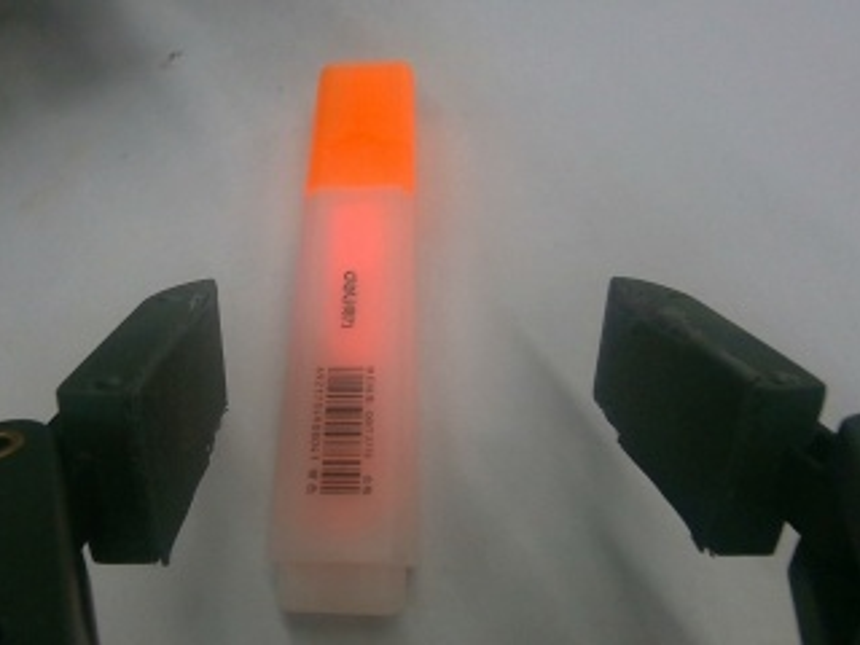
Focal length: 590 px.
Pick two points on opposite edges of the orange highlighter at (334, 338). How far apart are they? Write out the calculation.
Real size ≈ 2.3 cm
Edges: (291, 338), (412, 338)
Apparent size = 412 - 291 = 121 px
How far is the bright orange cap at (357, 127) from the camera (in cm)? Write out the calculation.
Real size ≈ 2.2 cm
Edges: (315, 127), (412, 127)
Apparent size = 412 - 315 = 97 px
Distance = focal length · real size / apparent size = 590 · 2.2 / 97 = 13.4 cm
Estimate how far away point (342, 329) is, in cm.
10.9
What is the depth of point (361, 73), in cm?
14.1
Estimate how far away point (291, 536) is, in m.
0.09
